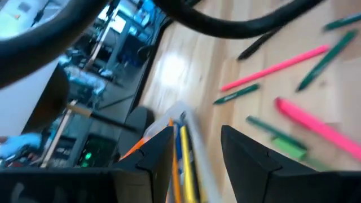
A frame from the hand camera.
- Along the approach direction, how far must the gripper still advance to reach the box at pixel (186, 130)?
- Looks like 20.5 cm.
